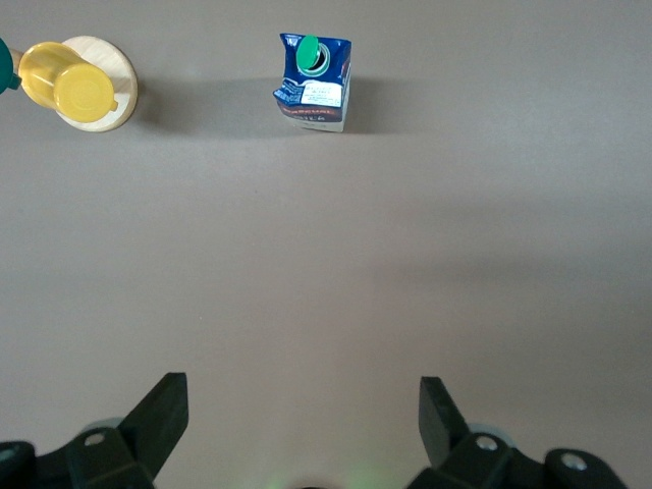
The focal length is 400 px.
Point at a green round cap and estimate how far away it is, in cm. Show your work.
Pixel: (309, 46)
Edge pixels: (307, 36), (307, 69)
Apparent span = 69 − 36 = 33 px
Actual span ≈ 3.1 cm
Depth = focal length × actual span / apparent span = 400 × 3.1 / 33 = 37.6 cm
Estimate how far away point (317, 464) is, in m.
0.70
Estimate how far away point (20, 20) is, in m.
0.56
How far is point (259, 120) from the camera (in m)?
0.58
